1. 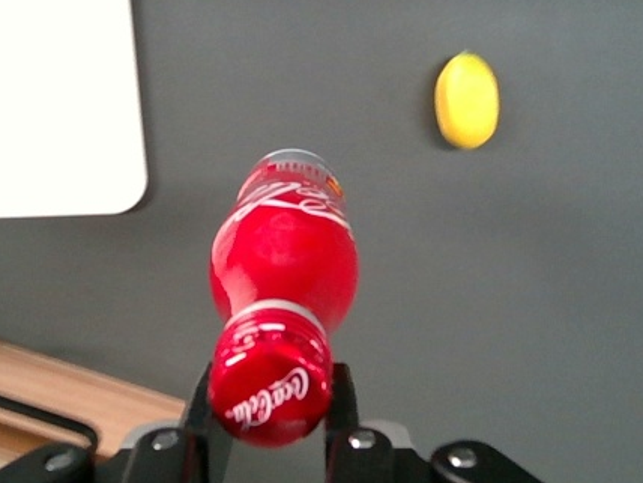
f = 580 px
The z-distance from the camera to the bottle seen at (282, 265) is 16.5 cm.
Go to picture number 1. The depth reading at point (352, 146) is 55.1 cm.
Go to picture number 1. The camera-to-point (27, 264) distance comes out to 56.4 cm.
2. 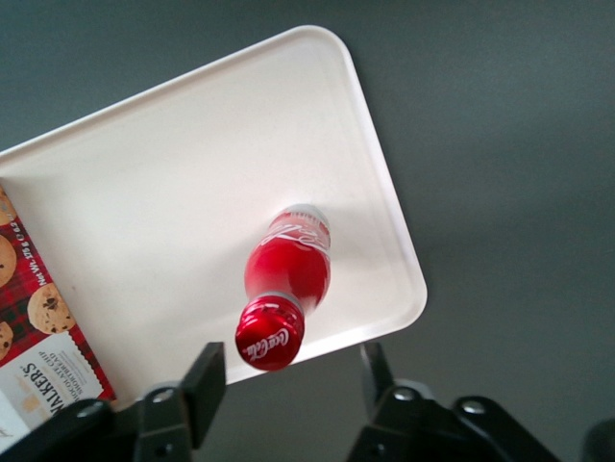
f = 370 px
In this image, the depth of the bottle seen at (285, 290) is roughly 18.8 cm.
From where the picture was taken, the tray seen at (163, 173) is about 31.6 cm away.
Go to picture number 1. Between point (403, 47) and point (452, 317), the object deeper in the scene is point (452, 317).
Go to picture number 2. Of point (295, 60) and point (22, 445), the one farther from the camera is point (295, 60).
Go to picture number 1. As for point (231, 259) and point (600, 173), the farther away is point (600, 173).
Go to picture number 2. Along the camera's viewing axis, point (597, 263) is 33.0 cm out.
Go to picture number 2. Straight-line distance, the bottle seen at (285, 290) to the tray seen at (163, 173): 18.8 cm.
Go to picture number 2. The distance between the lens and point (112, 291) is 33.9 cm.
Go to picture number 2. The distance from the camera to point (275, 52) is 29.4 cm.
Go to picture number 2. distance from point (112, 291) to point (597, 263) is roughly 44.1 cm
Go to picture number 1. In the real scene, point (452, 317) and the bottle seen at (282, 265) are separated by 47.5 cm, point to point.
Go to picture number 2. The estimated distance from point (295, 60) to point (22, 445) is 28.6 cm.
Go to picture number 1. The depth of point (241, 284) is 16.6 cm.
